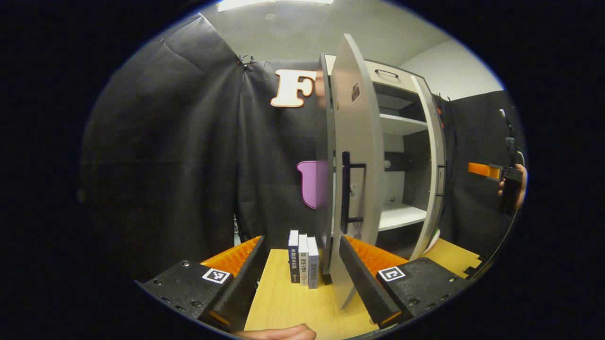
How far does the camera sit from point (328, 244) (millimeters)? 465 millimeters
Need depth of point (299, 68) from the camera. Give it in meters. 0.756 meters
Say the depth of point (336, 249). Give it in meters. 0.421 meters
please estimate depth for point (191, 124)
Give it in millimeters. 398 millimeters
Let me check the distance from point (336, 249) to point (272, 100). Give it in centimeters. 87.4 centimeters
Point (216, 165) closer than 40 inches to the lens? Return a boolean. true
